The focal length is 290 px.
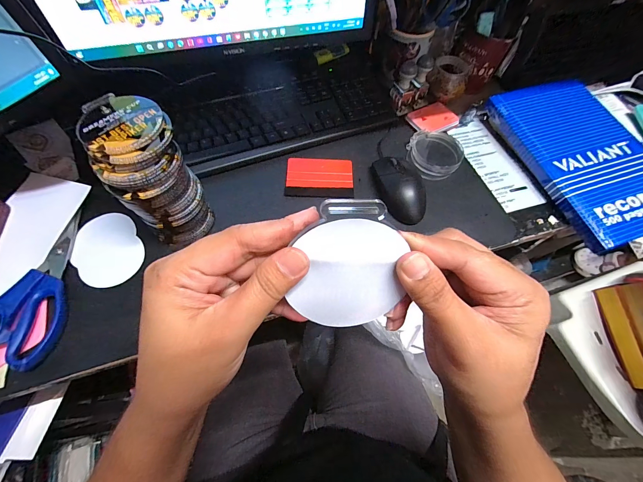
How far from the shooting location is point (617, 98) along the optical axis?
0.564m

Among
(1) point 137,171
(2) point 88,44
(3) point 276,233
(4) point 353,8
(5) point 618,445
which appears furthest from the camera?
(5) point 618,445

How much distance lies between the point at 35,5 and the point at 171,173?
278 mm

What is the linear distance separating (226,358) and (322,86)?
0.479m

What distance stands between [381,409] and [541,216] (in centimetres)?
38.0

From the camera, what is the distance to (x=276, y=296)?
0.479 ft

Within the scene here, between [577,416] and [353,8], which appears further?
[577,416]

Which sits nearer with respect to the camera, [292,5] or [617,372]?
[292,5]

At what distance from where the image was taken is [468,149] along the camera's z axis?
486 mm

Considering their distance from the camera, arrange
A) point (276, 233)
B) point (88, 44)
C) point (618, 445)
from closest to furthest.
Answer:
1. point (276, 233)
2. point (88, 44)
3. point (618, 445)

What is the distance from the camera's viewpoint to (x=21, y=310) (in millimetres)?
310

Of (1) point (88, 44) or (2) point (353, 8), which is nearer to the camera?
(1) point (88, 44)

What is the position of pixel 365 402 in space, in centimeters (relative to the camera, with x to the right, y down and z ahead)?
(7.0, 26.1, 46.3)

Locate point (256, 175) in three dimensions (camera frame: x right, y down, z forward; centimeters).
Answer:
(-9.8, -9.8, 43.3)

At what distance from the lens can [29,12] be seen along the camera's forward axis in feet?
1.080

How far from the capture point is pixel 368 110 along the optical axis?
0.487 metres

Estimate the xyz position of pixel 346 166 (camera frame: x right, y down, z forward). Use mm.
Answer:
(39, -116, 446)

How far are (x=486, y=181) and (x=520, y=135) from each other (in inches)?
3.79

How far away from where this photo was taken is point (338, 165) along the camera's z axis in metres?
0.445

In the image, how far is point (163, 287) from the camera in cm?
13.8

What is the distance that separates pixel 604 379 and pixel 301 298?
762mm

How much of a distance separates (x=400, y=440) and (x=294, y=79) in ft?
1.931

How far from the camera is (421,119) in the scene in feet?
1.621
